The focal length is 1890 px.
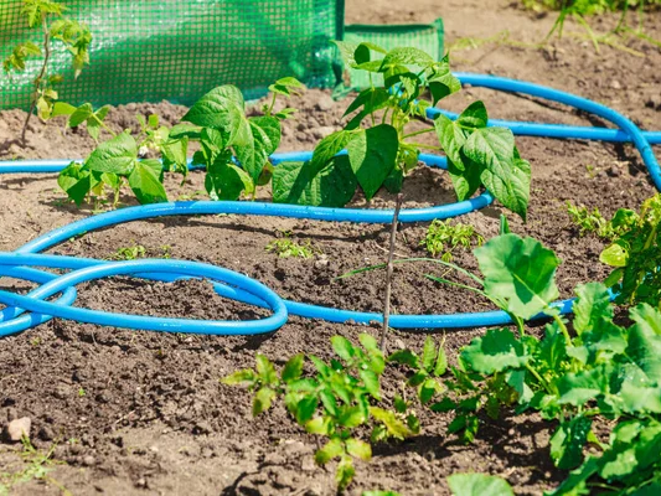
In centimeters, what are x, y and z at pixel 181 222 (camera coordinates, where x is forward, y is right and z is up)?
(714, -56, 10)

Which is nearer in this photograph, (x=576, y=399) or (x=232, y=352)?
(x=576, y=399)

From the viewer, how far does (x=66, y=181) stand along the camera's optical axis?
6.92 m

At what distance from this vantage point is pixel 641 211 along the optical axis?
675 centimetres

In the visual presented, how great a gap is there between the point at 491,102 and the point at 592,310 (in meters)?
4.76

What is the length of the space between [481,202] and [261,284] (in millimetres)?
1492

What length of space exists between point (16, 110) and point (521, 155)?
2.27 metres

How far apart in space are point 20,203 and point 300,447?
2.65 m

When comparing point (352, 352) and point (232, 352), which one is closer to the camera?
point (352, 352)

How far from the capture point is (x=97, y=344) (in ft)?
19.0

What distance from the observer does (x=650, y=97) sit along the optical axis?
9.72 meters

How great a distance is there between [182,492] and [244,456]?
0.30 m

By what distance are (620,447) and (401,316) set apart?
1774 mm

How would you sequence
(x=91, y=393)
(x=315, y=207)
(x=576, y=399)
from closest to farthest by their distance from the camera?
(x=576, y=399) < (x=91, y=393) < (x=315, y=207)

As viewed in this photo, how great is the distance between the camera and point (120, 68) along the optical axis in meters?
8.73

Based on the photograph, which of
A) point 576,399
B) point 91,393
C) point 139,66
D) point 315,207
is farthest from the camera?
point 139,66

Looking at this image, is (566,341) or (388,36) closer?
(566,341)

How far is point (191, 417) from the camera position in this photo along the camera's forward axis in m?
5.21

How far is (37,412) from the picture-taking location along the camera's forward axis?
523 centimetres

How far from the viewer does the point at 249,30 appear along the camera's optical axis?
356 inches

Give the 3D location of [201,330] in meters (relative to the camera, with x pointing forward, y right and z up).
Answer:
(5.70, -0.39, -0.25)

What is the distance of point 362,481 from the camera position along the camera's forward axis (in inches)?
188

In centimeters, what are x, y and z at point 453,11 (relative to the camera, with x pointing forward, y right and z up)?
(1147, 75, 144)
